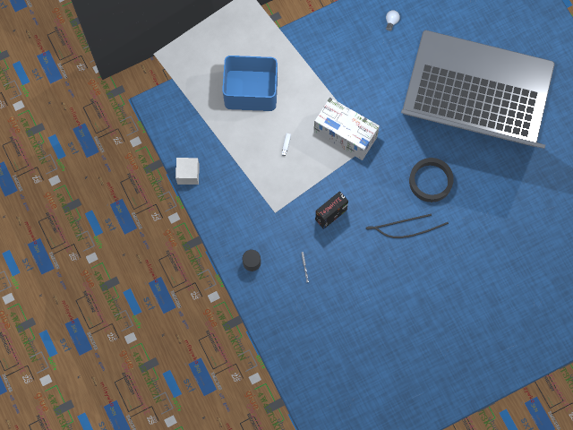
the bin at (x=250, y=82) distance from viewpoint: 2.91 meters.
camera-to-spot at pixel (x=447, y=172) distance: 2.83 meters.
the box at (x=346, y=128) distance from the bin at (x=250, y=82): 0.26 meters.
